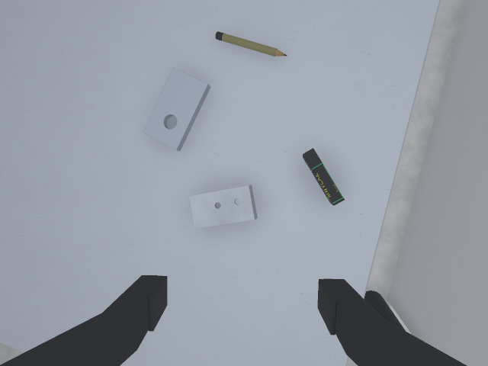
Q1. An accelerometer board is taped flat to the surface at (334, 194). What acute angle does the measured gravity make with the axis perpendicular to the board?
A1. 0 degrees

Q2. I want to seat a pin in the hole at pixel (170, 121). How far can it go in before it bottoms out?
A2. 10 millimetres

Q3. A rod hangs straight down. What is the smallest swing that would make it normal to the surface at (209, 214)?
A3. 0 degrees

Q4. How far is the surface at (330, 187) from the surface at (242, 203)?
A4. 110 millimetres

